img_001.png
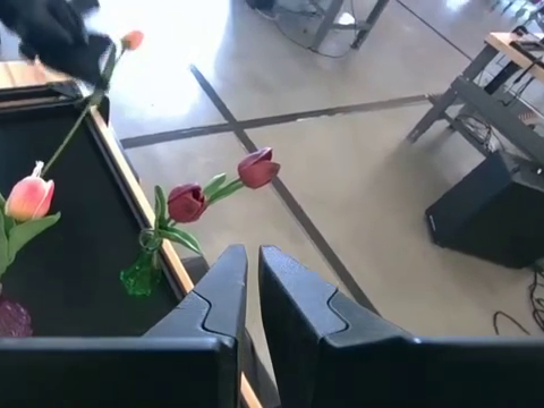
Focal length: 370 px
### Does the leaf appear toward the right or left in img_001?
left

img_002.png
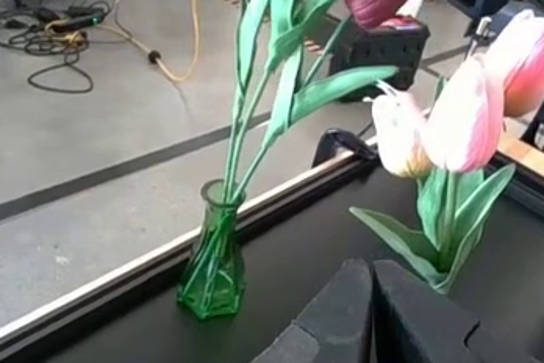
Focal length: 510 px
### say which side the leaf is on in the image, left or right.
right

